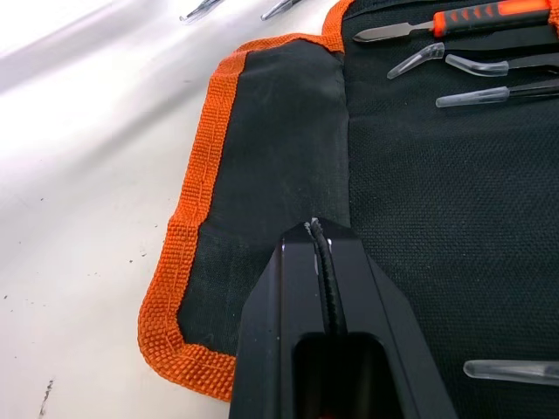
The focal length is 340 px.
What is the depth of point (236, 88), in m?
0.135
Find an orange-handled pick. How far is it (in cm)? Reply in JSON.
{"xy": [509, 13], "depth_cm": 13.9}
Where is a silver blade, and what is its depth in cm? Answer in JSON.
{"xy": [400, 30], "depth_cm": 15.4}
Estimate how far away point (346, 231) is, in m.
0.088
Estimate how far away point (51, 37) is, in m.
0.241
